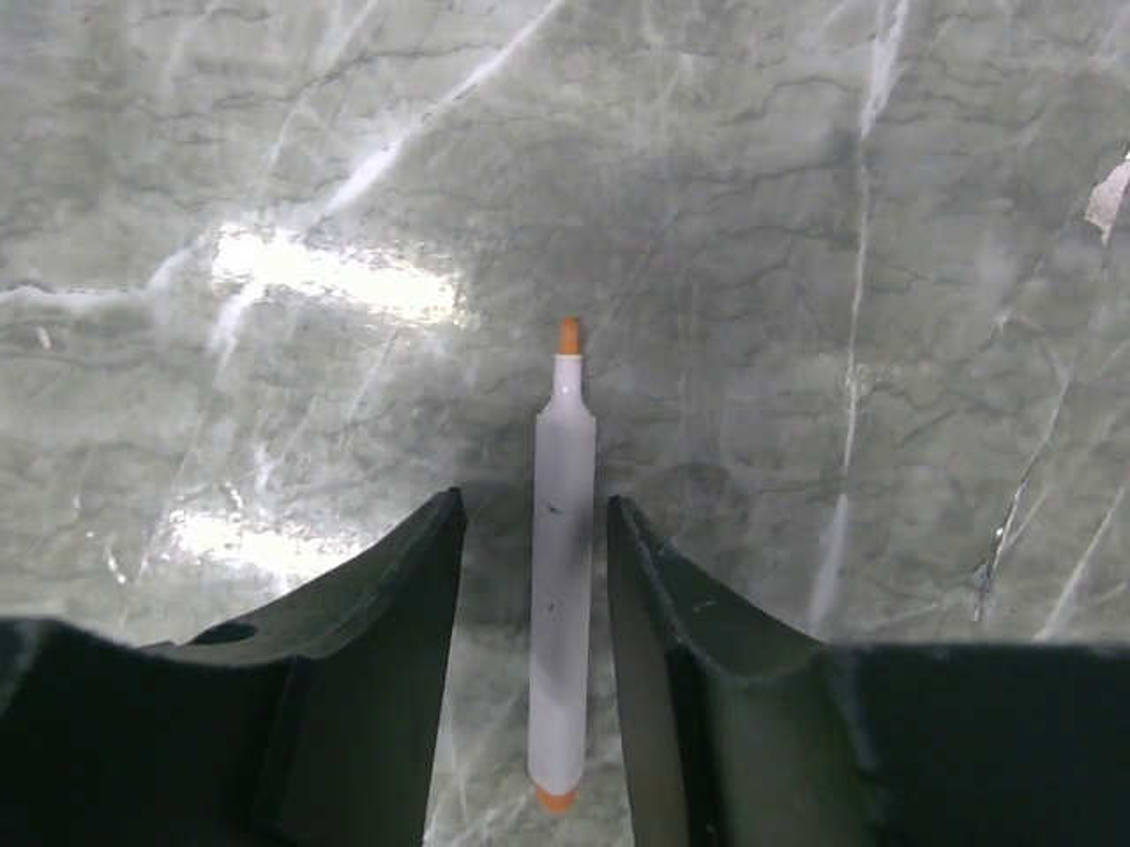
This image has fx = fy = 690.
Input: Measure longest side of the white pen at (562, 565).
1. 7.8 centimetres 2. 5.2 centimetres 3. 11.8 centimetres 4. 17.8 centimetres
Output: 3
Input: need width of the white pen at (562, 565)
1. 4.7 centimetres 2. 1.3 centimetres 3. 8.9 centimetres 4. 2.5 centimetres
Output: 2
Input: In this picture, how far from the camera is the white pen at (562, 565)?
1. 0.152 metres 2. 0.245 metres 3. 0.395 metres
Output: 1
